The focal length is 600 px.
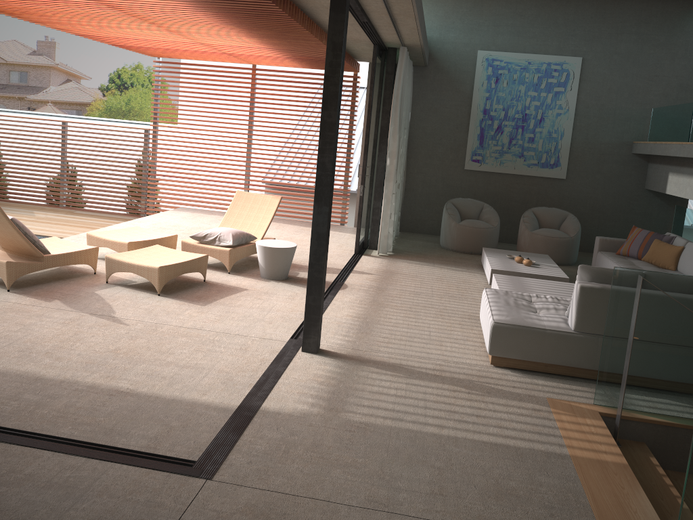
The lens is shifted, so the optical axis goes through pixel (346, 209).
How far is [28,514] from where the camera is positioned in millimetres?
2528

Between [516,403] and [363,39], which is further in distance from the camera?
[363,39]

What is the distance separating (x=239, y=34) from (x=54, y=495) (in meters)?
5.80

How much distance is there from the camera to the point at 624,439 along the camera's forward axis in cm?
404

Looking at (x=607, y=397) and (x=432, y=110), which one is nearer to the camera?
(x=607, y=397)

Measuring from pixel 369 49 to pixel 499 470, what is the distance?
694cm

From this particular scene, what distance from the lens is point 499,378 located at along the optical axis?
14.6ft

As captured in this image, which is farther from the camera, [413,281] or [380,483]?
[413,281]

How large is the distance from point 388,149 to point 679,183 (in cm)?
430

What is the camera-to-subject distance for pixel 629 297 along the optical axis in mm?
4028

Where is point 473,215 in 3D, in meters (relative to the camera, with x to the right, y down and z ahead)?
(2.06, 0.10, 9.69)

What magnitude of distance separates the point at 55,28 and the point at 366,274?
5510mm

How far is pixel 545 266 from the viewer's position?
7562mm

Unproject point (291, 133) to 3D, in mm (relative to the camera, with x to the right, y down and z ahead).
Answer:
(-1018, -1403, 11037)

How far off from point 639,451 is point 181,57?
9.44 metres

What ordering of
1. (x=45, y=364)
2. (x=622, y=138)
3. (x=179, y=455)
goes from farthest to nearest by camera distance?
(x=622, y=138) → (x=45, y=364) → (x=179, y=455)

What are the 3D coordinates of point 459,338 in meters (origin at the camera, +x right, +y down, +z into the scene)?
(1.00, 1.13, 5.28)

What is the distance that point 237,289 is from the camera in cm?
626

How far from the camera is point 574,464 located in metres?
3.33

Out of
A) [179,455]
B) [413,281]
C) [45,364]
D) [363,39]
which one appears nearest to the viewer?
[179,455]

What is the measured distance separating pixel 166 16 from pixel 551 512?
5.80m

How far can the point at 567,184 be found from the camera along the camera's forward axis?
10.3 meters

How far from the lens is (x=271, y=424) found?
3.47 m
